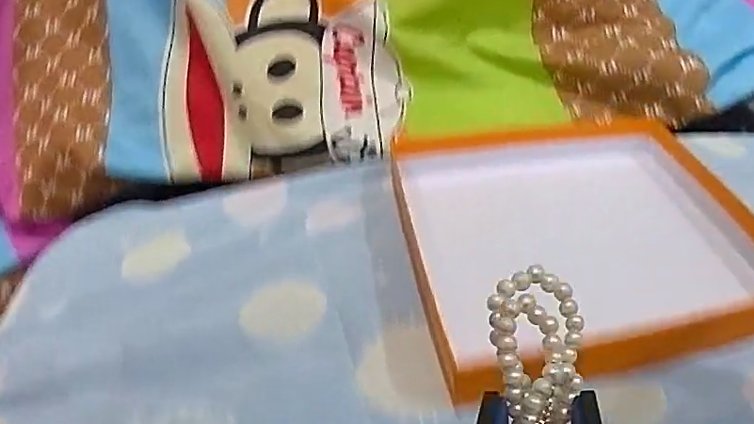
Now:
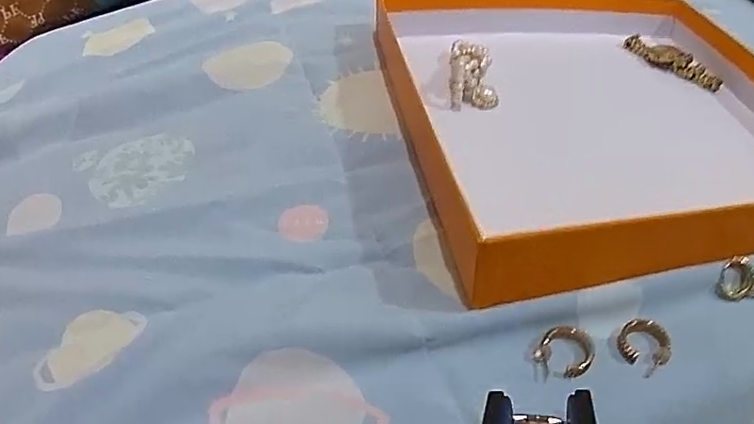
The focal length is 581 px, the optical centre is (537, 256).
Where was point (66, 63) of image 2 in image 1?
[105, 284]
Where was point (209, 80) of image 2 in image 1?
[246, 334]
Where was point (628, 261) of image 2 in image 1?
out of view
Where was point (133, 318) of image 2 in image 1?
out of view
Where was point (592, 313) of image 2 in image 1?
out of view
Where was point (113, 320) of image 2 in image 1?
out of view
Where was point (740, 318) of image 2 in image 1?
out of view
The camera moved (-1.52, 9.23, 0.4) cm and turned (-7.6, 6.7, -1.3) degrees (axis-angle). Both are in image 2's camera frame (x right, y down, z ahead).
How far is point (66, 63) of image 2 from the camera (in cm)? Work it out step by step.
Match in image 1: (105, 284)
Lens distortion: too large to triangulate
Estimated depth ≈ 25.1 cm
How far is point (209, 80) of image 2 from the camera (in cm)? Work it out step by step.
Match in image 1: (246, 334)
Lens distortion: too large to triangulate
Estimated depth ≈ 25.5 cm
